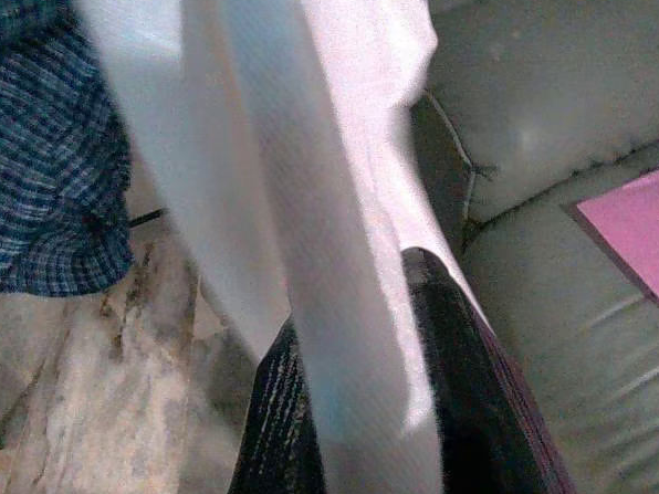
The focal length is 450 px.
1. If I'm looking through this camera, how far away is pixel (650,39) in millimeters? Just the number.
493
2. What's the as-the-crow-flies distance from pixel (617,154) to pixel (573,322) in millimeters? Just the number.
233
3. How far away from the viewer does pixel (584,231) sit in millimeters? Just the number.
438
4. How distant is pixel (584,231) from pixel (204,470) in millimeters? Just the number.
644
5. camera to pixel (617,154) distance pls
In millimeters, please. Just the number.
516
